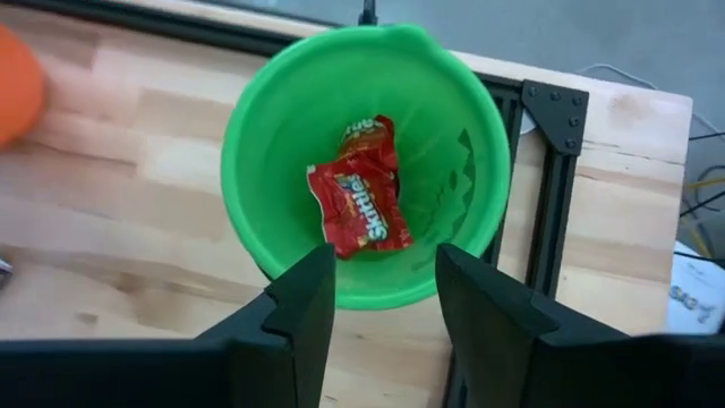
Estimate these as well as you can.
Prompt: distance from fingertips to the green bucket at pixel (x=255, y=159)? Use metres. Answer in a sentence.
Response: The distance separating the green bucket at pixel (x=255, y=159) from the fingertips is 0.158 m.

